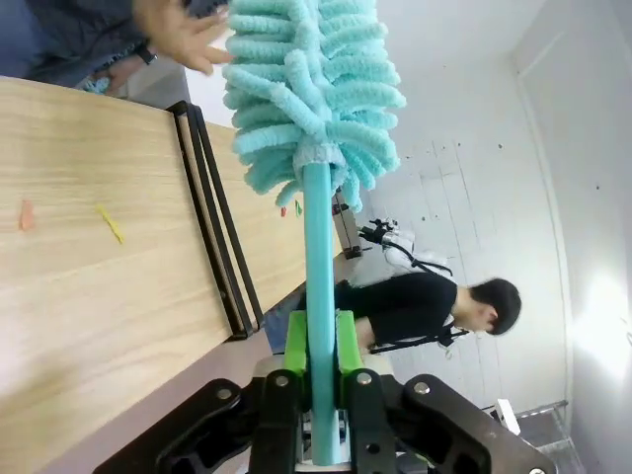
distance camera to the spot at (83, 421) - 138mm
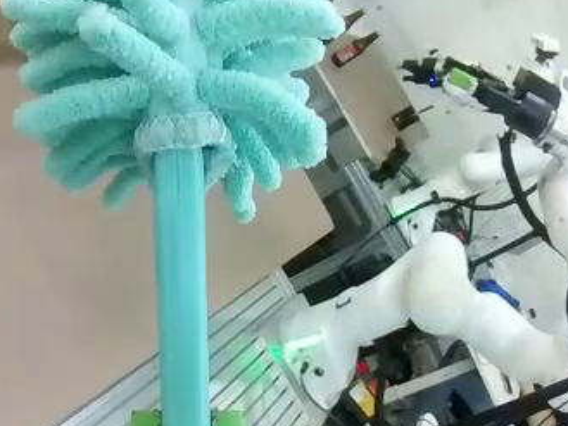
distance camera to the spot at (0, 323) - 593mm
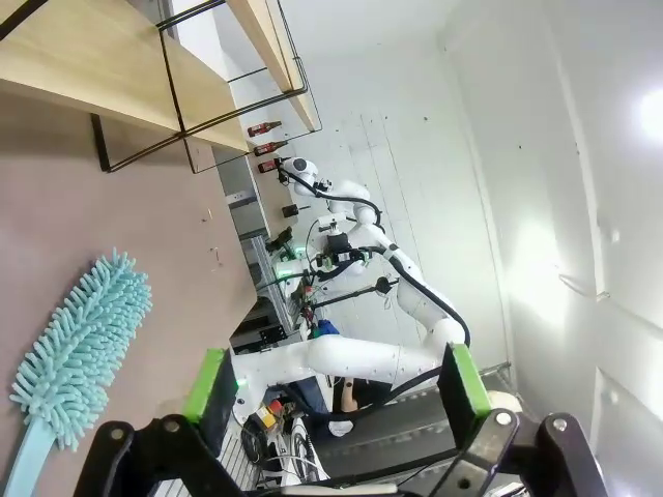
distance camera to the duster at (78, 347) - 343mm
